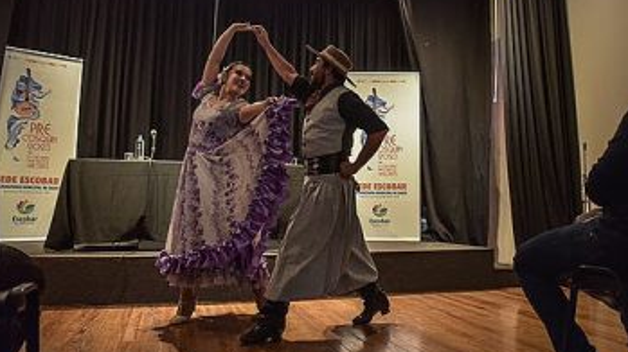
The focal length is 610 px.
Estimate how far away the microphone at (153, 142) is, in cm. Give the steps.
Edge pixels: (153, 128), (153, 160)
Physical size parallel to the image plane ≈ 30.0 cm
Size in the image = 160 − 128 = 32 px
Distance from the camera = focal length × physical size ÷ size in the image = 610 × 30.0 ÷ 32 = 571.9 cm
